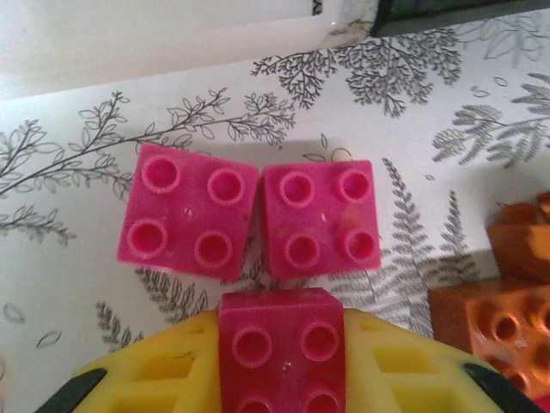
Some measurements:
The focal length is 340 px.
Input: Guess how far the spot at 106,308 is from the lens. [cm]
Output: Maybe 10.0 centimeters.
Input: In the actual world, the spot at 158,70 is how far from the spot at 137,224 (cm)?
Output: About 3.8 centimeters.
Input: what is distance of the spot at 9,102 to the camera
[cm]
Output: It's about 10.0 centimeters away.
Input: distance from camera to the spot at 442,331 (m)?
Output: 0.111 meters, roughly.
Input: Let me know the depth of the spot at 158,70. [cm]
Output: Roughly 8.1 centimeters.
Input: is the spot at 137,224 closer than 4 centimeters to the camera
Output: No
